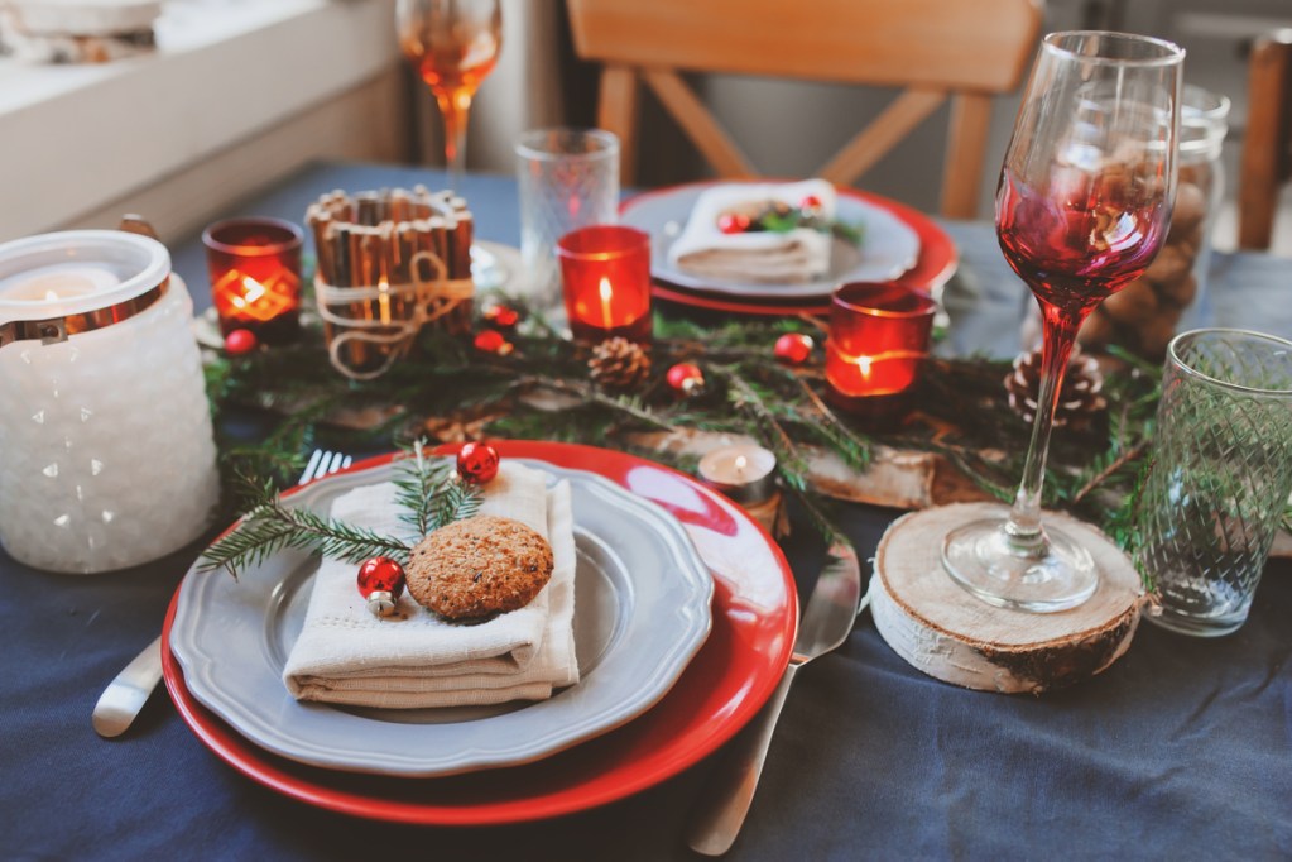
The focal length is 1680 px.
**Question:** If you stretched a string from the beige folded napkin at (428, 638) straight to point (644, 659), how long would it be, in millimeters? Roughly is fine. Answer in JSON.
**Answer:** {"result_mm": 102}

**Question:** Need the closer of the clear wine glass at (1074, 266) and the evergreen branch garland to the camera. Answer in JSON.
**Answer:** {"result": "clear wine glass"}

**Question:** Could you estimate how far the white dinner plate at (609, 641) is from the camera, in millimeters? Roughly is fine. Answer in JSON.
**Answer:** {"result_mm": 817}

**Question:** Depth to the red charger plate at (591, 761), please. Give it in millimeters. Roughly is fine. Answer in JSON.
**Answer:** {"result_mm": 753}

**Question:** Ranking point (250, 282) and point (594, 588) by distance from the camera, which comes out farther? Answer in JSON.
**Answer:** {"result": "point (250, 282)"}

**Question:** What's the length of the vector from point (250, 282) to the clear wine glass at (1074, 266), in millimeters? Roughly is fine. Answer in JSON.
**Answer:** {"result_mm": 555}

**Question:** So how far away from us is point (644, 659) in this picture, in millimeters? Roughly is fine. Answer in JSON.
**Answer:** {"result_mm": 788}

